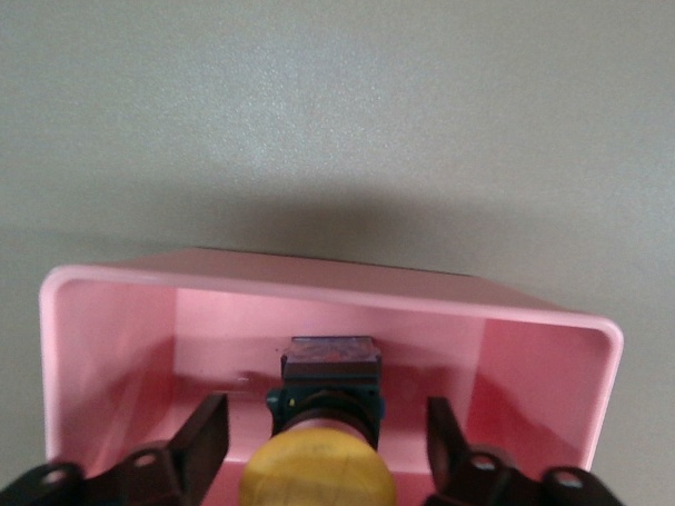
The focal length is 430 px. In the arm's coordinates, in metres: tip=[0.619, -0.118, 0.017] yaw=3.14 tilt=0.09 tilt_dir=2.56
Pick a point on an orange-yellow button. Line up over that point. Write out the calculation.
Orange-yellow button: at (318, 480)
Spot straight below the gripper: (329, 389)
Gap right in the picture ≈ -0.004 m
Gap up in the picture ≈ 0.018 m, ignoring height (the point only appears below the landing spot because of the viewpoint)
Picture right, in the arm's axes = (cos(yaw), sin(yaw)) = (cos(3.14), sin(3.14)) = (-1.000, 0.002)
Picture up, in the arm's axes = (-sin(yaw), cos(yaw)) = (-0.002, -1.000)
Move = gap right × picture right + gap up × picture up = -0.004 × (-1.000, 0.002) + 0.018 × (-0.002, -1.000) = (0.004, -0.018) m
Goal = tip + move = (0.619, -0.118) + (0.004, -0.018) = (0.623, -0.136) m
Length of the move = √(0.004² + (-0.018)²) = 0.018 m
Already lined up (within 0.02 m)? 0.018 < 0.02, so yes
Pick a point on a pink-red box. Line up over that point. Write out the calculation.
Pink-red box: at (123, 323)
Spot straight below the gripper: (329, 389)
Gap right in the picture ≈ -0.062 m
Gap up in the picture ≈ 0.046 m
Picture right, in the arm's axes = (cos(yaw), sin(yaw)) = (cos(3.14), sin(3.14)) = (-1.000, 0.002)
Picture up, in the arm's axes = (-sin(yaw), cos(yaw)) = (-0.002, -1.000)
Move = gap right × picture right + gap up × picture up = -0.062 × (-1.000, 0.002) + 0.046 × (-0.002, -1.000) = (0.062, -0.046) m
Goal = tip + move = (0.619, -0.118) + (0.062, -0.046) = (0.681, -0.164) m
Length of the move = √(0.062² + (-0.046)²) = 0.077 m
Already lined up (within 0.02 m)? 0.077 ≥ 0.02, so no
